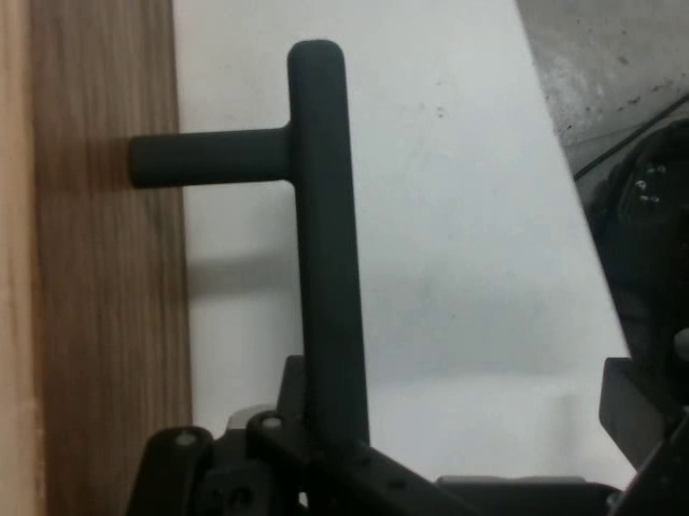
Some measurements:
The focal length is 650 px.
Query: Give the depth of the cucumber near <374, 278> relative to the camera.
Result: No cucumber in this image
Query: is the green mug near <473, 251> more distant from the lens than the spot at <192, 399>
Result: No green mug in this image
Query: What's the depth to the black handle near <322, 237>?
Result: About 133 millimeters
